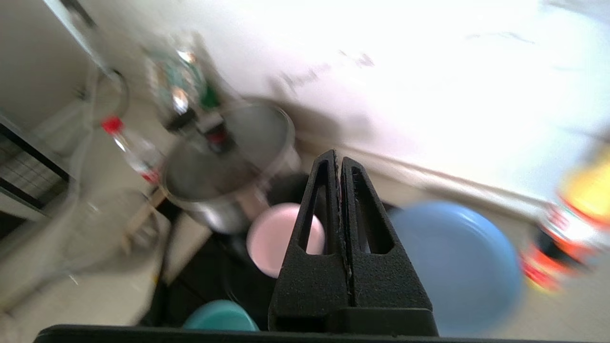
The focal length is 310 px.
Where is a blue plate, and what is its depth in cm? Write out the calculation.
Location: (460, 251)
Endpoints: (438, 201), (491, 326)
Span in pixels = sqrt((491 - 438)^2 + (326 - 201)^2) = 136 px
Actual span ≈ 18.9 cm
Distance from the camera = focal length * actual span / span in pixels = 310 * 18.9 / 136 = 43.1 cm
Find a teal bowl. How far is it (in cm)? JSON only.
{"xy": [221, 315], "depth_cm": 46.9}
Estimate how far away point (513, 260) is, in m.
0.42
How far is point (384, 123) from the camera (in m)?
0.51
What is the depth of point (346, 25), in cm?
41.8
